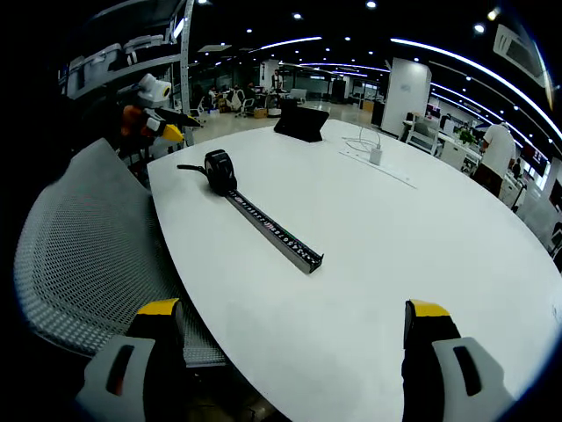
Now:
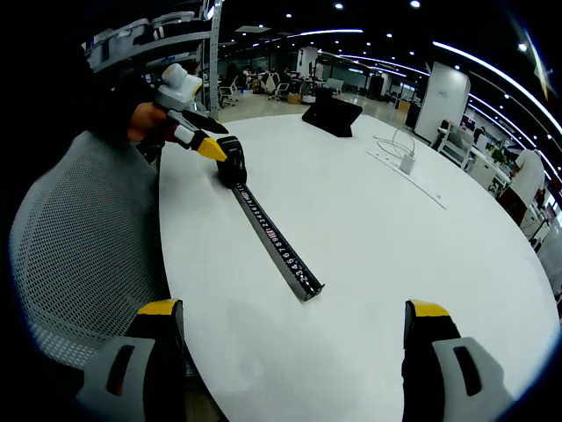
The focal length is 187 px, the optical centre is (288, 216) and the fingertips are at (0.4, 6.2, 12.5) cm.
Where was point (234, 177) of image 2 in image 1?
[226, 185]
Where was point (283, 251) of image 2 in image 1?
[283, 237]
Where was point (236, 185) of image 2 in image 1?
[228, 192]
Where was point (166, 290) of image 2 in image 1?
[180, 285]
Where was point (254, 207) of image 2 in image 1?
[249, 207]
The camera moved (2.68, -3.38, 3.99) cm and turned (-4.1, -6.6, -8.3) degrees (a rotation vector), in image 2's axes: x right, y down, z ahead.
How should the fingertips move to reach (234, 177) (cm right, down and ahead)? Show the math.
In image 1: (226, 185)
Lens distortion: small
Corrected for the turn = (226, 185) rotated by (4.1, 6.6, 8.3) degrees = (254, 165)
Disparity in x = 254 - 234 = 20 px
Pixels from centre = 254 - 288 = -34 px
Depth = (focal length · move right - pixels from centre · move ahead) / disparity = (187 · 2.68 - (-34) · 3.99) / 20 = (501.16 - (-135.66)) / 20 = 636.82 / 20 = 31.8 cm
Right of the camera ≈ -9.5 cm
Down from the camera ≈ -7.0 cm
From the fingertips = (right, down, depth) - fingertips = (-9.5, -7.0, 31.8) - (0.4, 6.2, 12.5) = (-9.9, -13.2, 19.3) cm
Would closing now pinch that exact spot? no
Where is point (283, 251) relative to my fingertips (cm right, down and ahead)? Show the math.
In image 1: (283, 237)
Lens distortion: small
Corrected for the turn = (283, 237) rotated by (4.1, 6.6, 8.3) degrees = (302, 224)
Disparity in y = 224 - 251 = -27 px
Pixels from centre = 224 - 216 = 8 px
Depth = (focal length · move down - pixels from centre · move ahead) / disparity = (187 · (-3.38) - 8 · 3.99) / (-27) = (-632.06 - 31.92) / (-27) = -663.98 / (-27) = 24.6 cm
Right of the camera = (x - centre x) · depth / focal length = (283 - 288) · 24.6 / 187 = -0.7 cm
Down from the camera = (y - centre y) · depth / focal length = (251 - 216) · 24.6 / 187 = 4.6 cm
From the fingertips = (right, down, depth) - fingertips = (-0.7, 4.6, 24.6) - (0.4, 6.2, 12.5) = (-1.1, -1.6, 12.1) cm
Would closing now pinch that exact spot? no
